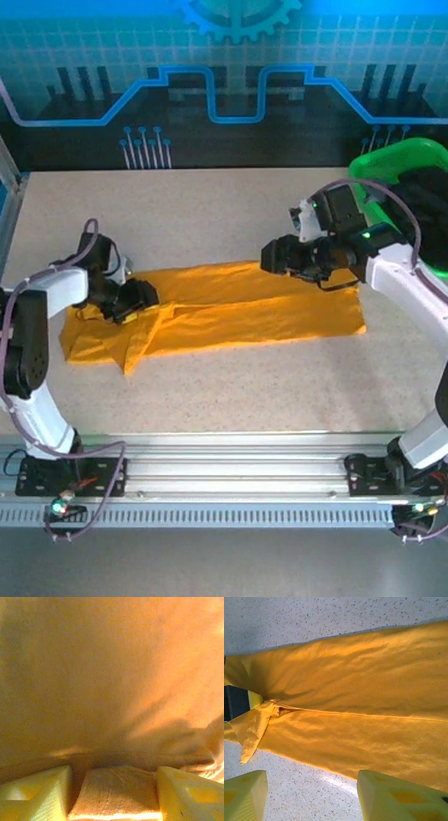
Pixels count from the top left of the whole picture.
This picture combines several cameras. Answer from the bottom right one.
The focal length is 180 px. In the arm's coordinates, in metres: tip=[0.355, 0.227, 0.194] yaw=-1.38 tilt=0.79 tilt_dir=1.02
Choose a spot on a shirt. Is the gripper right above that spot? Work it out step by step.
Shirt: at (346, 690)
Where the gripper would land: (392, 741)
Offset right in the picture ≈ -0.064 m
Offset up in the picture ≈ 0.073 m
Picture right, in the arm's axes = (cos(yaw), sin(yaw)) = (cos(-1.38), sin(-1.38)) = (0.190, -0.982)
Picture up, in the arm's axes = (-sin(yaw), cos(yaw)) = (0.982, 0.190)
Move = offset right · picture right + offset up · picture up = -0.064 · (0.190, -0.982) + 0.073 · (0.982, 0.190) = (0.060, 0.077) m
Target = tip + move = (0.355, 0.227) + (0.060, 0.077) = (0.415, 0.304) m
Length of the move = √(0.060² + 0.077²) = 0.098 m
Lined up (within 0.02 m)? 0.098 ≥ 0.02, so no
